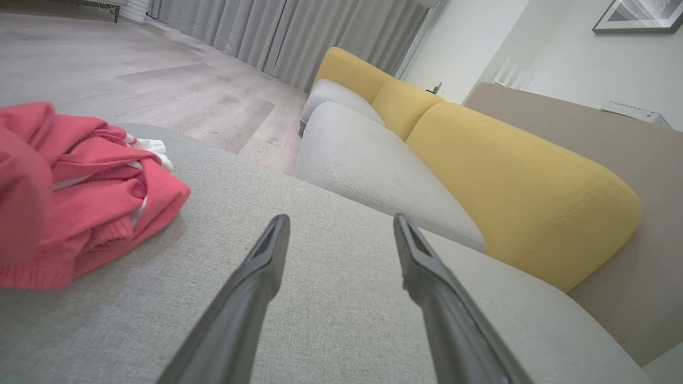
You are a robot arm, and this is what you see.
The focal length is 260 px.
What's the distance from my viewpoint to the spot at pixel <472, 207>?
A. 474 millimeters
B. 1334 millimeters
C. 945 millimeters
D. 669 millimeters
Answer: C.
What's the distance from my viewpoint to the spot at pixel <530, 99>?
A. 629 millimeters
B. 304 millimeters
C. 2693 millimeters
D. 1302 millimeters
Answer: D.
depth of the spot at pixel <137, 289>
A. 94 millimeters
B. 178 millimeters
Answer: B.
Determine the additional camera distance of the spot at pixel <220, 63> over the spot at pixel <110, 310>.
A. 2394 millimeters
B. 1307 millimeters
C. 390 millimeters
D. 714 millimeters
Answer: A.
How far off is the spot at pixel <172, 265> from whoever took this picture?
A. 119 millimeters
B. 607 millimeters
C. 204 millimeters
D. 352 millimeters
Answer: C.
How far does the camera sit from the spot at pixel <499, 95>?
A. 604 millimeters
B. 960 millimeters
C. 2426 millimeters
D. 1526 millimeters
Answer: D.
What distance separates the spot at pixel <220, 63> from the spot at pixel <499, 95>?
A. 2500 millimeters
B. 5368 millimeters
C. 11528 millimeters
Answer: A.
